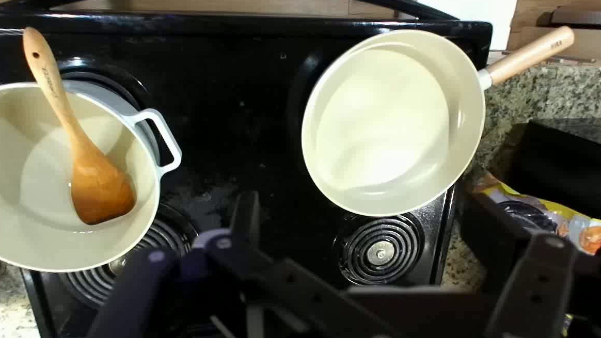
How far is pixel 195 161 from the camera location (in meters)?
0.593

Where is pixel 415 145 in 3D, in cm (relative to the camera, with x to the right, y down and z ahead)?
(19.8, -4.0, 65.9)

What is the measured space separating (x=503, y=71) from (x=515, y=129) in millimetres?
191

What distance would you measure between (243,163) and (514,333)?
0.556 meters

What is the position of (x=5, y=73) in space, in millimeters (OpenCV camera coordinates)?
(-391, -127, 495)

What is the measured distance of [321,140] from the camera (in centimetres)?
60.8

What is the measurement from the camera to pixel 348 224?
0.694 m

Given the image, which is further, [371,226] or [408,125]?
[371,226]

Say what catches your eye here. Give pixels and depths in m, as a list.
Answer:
- white pot [6, 238]: 0.484 m
- wooden spatula [95, 180]: 0.512 m
- wooden handle [531, 55]: 0.623 m

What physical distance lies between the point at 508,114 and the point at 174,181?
63.5 centimetres

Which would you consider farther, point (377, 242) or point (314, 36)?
point (377, 242)

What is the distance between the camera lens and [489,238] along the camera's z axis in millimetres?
141

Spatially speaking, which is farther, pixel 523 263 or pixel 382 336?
pixel 523 263

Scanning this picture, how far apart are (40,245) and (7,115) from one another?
0.178m

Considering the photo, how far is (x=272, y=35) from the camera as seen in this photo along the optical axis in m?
0.546

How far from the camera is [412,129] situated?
0.647 m

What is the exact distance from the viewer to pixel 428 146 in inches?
26.08

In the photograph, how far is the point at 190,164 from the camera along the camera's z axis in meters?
0.593
